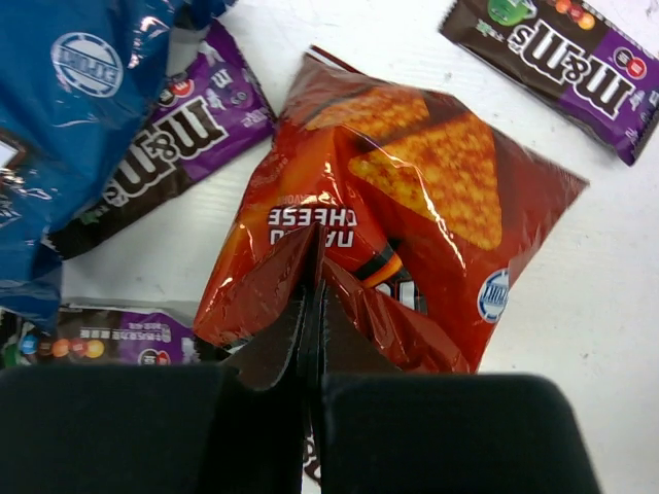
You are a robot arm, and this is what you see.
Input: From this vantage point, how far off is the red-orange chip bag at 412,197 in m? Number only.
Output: 0.134
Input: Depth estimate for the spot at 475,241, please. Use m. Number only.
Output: 0.139
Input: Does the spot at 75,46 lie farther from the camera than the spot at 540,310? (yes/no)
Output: no
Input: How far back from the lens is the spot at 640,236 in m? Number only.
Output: 0.234
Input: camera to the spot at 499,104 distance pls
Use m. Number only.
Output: 0.227
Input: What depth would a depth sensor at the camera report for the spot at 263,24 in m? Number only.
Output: 0.218
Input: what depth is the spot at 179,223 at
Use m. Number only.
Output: 0.217
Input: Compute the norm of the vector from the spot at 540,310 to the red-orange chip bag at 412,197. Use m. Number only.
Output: 0.144
